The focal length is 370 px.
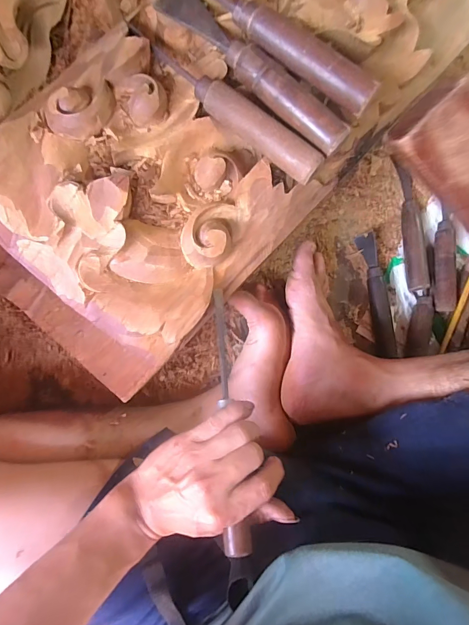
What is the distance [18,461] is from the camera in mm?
360

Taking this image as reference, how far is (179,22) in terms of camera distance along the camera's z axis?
33.0cm

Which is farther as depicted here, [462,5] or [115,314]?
[462,5]

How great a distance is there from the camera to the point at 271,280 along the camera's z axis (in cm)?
51.8

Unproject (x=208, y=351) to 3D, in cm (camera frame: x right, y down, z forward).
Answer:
(-3.4, 5.3, 49.5)

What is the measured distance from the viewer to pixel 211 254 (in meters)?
0.33

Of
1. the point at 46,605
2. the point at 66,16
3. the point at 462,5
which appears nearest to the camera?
the point at 46,605

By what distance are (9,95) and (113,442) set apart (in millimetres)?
388

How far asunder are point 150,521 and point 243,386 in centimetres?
18.9

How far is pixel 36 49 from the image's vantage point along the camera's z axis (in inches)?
17.76

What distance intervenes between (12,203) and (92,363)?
0.24m

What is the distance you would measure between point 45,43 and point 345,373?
1.693ft

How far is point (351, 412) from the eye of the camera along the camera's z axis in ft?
1.38

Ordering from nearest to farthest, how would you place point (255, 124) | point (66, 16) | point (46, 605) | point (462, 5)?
point (46, 605), point (255, 124), point (462, 5), point (66, 16)

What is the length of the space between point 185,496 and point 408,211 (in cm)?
47.4

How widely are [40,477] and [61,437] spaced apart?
1.67 inches

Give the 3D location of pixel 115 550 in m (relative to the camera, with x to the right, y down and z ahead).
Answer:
(-0.092, 0.184, 0.277)

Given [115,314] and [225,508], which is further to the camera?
[115,314]

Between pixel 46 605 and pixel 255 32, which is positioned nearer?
pixel 46 605

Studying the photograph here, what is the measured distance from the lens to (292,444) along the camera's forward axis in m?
0.44

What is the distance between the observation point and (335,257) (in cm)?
53.3

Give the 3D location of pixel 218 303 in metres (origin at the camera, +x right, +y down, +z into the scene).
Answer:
(-0.015, -0.007, 0.346)

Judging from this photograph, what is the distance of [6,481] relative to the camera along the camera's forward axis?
0.35m
